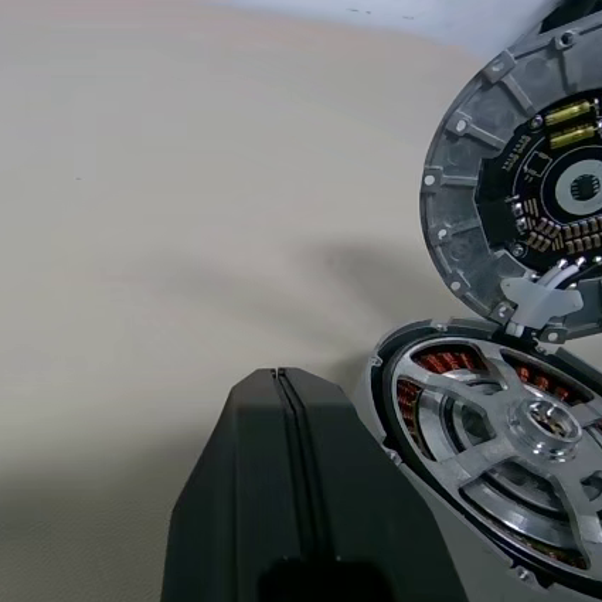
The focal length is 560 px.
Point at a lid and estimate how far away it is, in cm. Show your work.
Position in the image: (554, 176)
Endpoints: (553, 31), (553, 342)
Apparent size = 342 - 31 = 311 px
Actual size ~ 8.5 cm
Depth = focal length * actual size / apparent size = 560 * 8.5 / 311 = 15.3 cm
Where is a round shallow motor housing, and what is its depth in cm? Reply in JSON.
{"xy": [546, 475], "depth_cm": 12.9}
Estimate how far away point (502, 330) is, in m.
0.172
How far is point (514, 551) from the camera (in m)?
0.113
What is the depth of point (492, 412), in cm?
13.9
